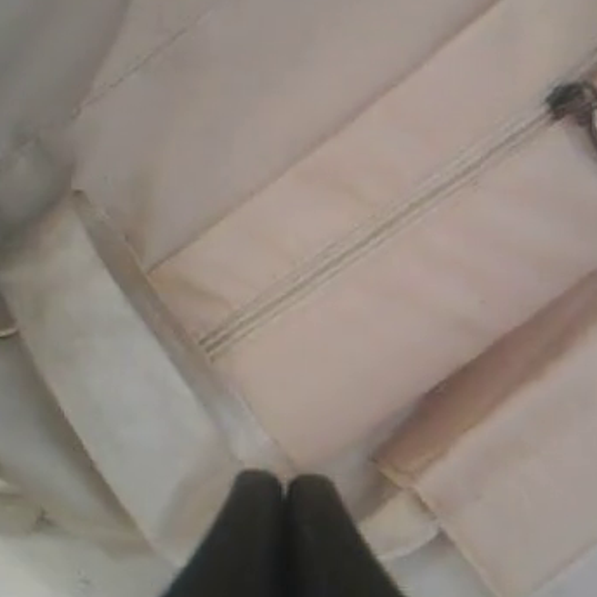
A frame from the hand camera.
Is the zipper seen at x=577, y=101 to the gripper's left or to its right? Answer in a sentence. In the photo, the zipper seen at x=577, y=101 is found to the right of the gripper.
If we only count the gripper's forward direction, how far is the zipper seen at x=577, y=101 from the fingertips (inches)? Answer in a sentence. To be level with the zipper seen at x=577, y=101, the gripper must still advance 6.7 in.
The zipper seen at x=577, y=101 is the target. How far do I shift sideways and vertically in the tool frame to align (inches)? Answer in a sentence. To center the zipper seen at x=577, y=101 on the tool axis, the gripper moves 3.7 in right and 1.6 in up.
